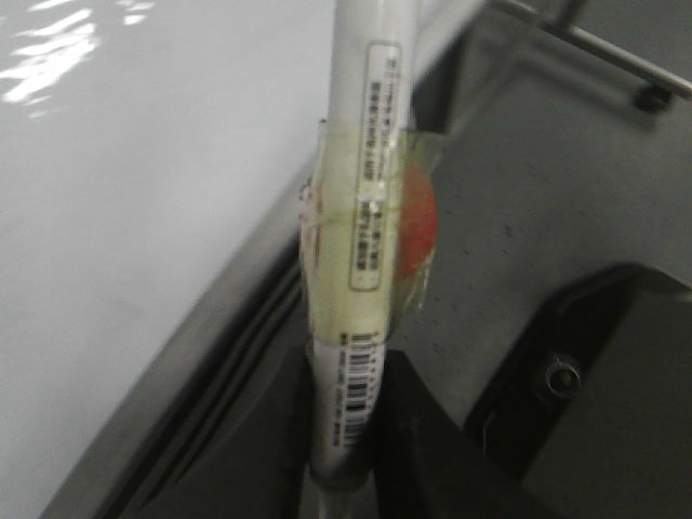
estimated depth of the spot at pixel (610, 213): 1055mm
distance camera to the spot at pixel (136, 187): 207mm
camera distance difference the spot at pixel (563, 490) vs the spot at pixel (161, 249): 485mm
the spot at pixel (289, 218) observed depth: 247mm
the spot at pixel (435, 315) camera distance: 1046mm
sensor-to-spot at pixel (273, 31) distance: 220mm
